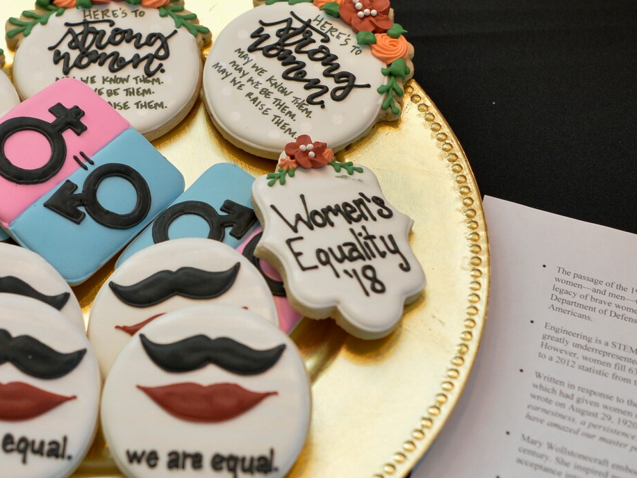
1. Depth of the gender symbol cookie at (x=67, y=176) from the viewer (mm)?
463 mm
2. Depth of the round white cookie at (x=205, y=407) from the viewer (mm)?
407 mm
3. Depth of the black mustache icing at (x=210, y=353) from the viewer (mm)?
414 mm
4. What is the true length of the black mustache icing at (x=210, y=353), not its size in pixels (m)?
0.055 m
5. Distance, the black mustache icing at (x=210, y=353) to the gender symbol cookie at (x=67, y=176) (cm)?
11.0 cm
